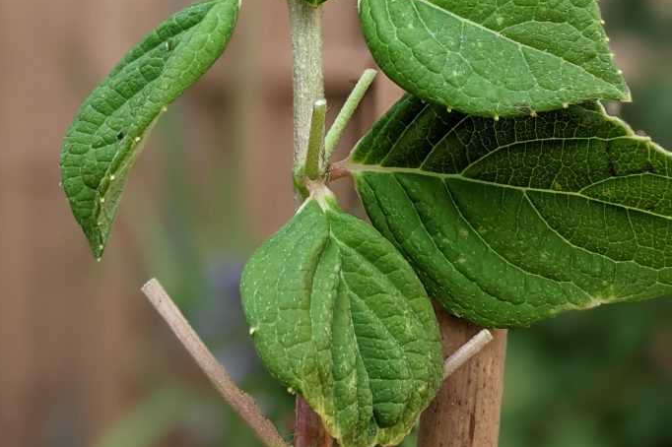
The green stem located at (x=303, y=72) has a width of 0.004 m.
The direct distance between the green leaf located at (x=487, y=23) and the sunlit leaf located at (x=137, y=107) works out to 0.051 m.
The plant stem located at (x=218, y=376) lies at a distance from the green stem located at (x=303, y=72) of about 0.049 m.
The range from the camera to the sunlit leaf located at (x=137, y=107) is 0.254 m.
